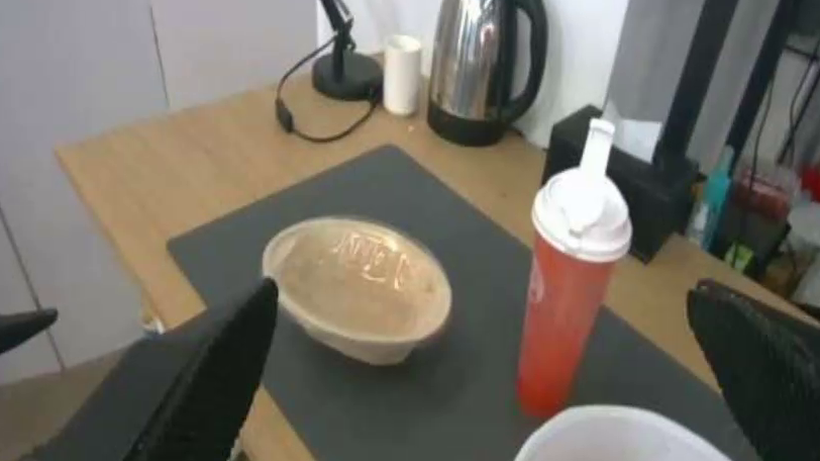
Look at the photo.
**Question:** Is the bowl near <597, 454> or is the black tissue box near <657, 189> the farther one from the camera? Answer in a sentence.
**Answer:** Of the two, the bowl near <597, 454> and the black tissue box near <657, 189>, the farther is the black tissue box.

